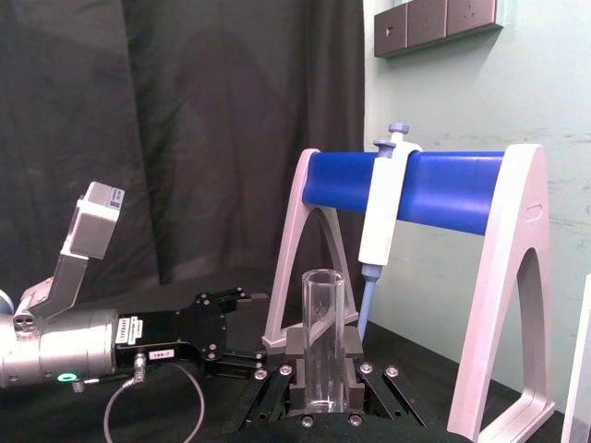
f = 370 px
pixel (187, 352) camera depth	33.2 cm
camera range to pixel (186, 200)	76.3 cm
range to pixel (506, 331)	72.7 cm
